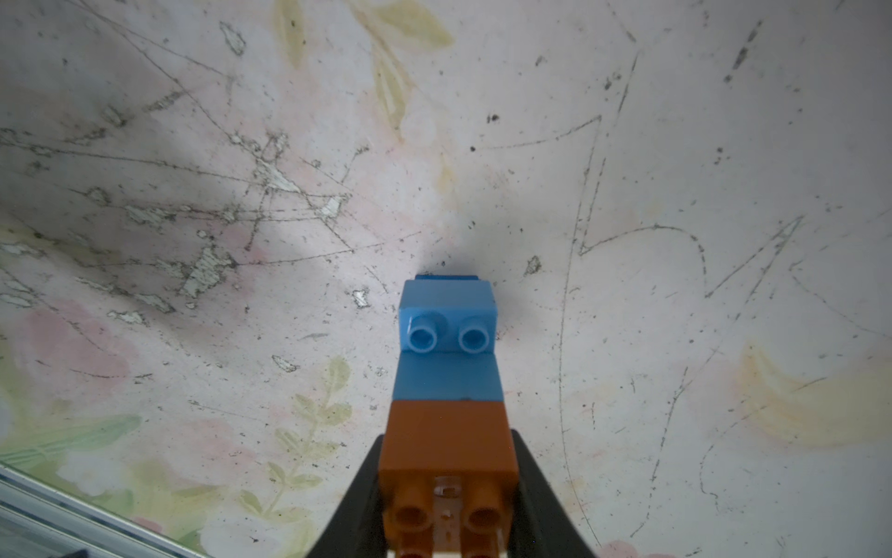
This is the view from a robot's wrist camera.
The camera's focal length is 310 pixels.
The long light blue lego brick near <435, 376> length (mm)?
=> ~31 mm
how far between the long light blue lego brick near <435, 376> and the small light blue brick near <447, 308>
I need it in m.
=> ~0.020 m
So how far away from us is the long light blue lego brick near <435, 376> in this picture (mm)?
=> ~94 mm
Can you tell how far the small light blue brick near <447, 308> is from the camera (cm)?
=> ~10.2 cm
